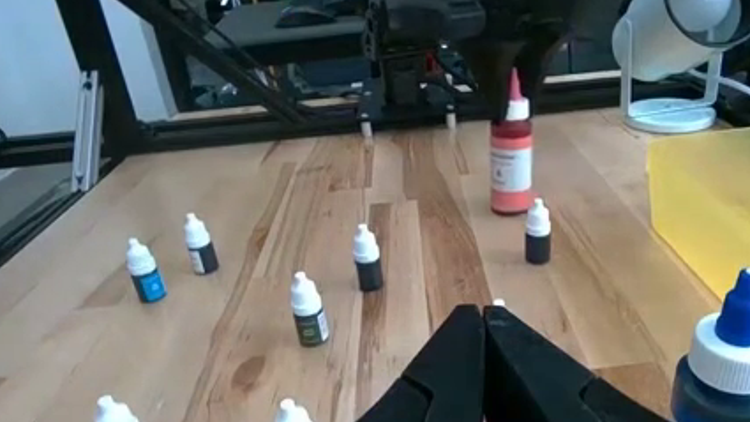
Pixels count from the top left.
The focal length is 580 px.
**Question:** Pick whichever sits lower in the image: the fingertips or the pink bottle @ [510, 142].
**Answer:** the fingertips

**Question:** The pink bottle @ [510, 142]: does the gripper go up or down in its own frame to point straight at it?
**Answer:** down

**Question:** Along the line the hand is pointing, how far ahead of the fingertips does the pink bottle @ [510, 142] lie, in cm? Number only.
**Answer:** 36

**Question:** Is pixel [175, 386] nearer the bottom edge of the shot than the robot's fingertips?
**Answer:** yes

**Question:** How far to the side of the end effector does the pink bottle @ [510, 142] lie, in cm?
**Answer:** right: 6

